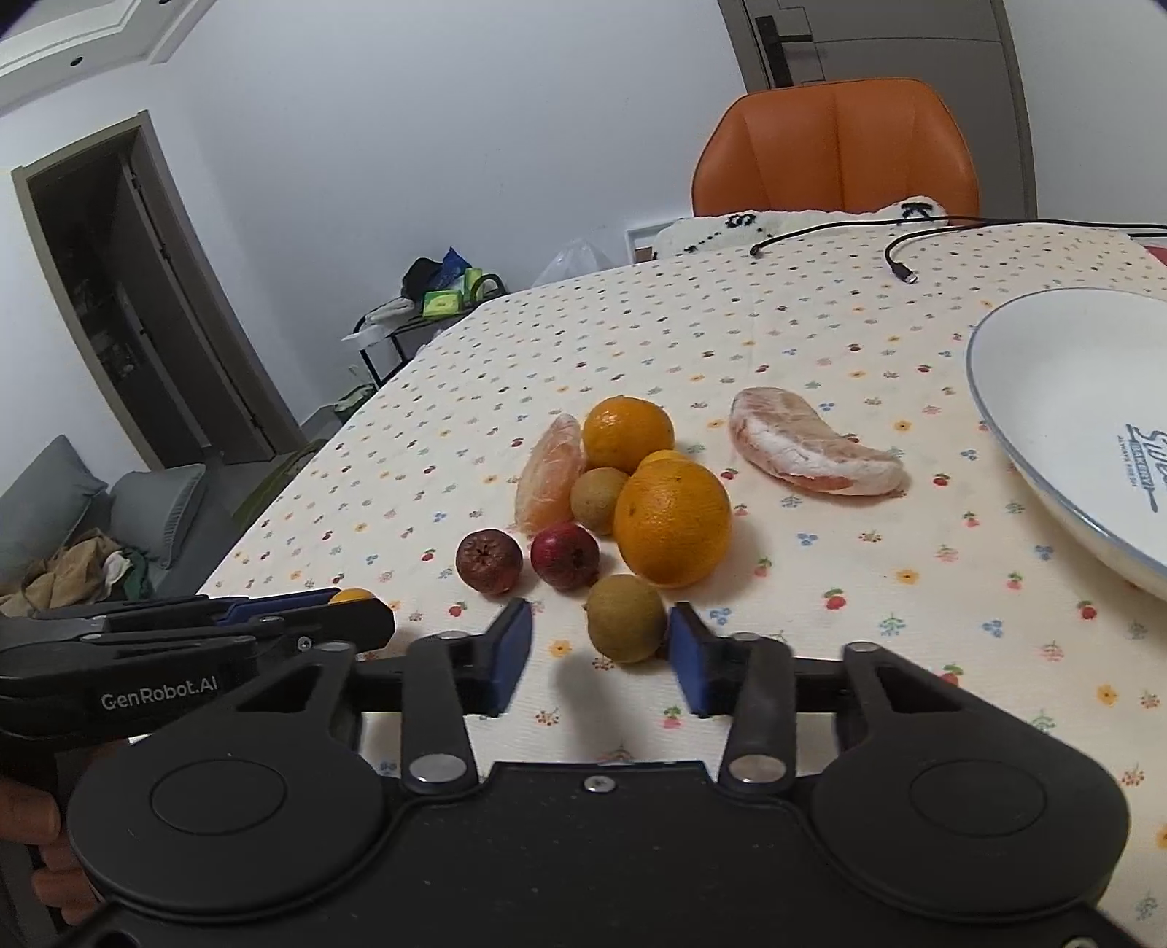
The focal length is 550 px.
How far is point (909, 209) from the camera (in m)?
0.582
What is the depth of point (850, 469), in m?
0.179
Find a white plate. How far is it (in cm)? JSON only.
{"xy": [1058, 380], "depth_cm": 17.7}
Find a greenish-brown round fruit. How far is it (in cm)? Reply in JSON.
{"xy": [626, 618], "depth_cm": 15.5}
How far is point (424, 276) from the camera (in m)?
1.779
